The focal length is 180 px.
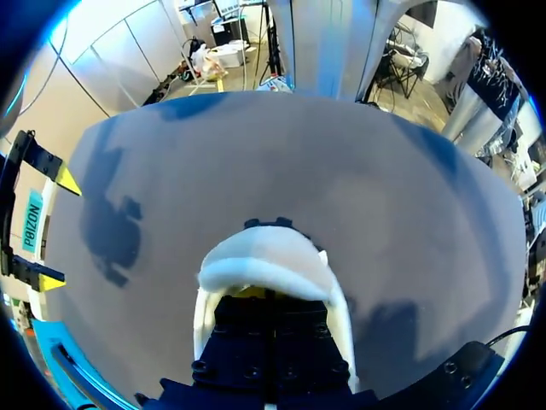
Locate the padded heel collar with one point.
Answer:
[265, 261]

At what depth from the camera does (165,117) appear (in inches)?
10.29

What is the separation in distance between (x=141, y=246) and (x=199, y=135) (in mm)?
174

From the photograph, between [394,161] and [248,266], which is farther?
[394,161]

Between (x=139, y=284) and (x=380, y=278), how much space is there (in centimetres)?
28.3

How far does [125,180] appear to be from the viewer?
226mm

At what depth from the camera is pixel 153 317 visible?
0.156m

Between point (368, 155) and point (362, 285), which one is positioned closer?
point (362, 285)

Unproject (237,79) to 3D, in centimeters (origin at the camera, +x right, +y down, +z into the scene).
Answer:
(-35.0, -132.8, 148.4)

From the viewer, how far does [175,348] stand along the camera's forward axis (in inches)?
5.58

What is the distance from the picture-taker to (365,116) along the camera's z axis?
0.216m

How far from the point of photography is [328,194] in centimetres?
18.4

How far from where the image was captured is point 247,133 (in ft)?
0.726

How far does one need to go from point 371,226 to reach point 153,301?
10.43 inches

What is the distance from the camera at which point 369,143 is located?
0.657ft

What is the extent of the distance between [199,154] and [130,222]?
140 millimetres

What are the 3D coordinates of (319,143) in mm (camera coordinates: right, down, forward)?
(59, -80, 206)

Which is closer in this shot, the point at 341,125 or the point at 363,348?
the point at 363,348
